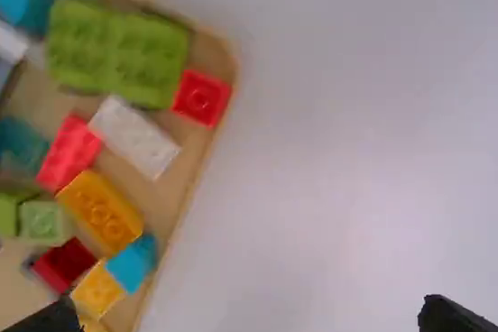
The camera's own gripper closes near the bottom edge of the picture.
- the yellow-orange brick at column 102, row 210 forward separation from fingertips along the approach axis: 16.5 centimeters
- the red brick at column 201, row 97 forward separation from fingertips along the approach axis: 17.5 centimeters
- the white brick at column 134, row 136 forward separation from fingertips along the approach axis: 18.2 centimeters
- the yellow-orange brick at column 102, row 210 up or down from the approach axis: Down
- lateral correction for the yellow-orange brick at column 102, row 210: Left
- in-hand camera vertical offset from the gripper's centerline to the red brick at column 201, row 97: Up 2.2 centimeters
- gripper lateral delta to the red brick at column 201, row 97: Left 3.4 centimeters
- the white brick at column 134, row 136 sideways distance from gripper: Left 8.6 centimeters
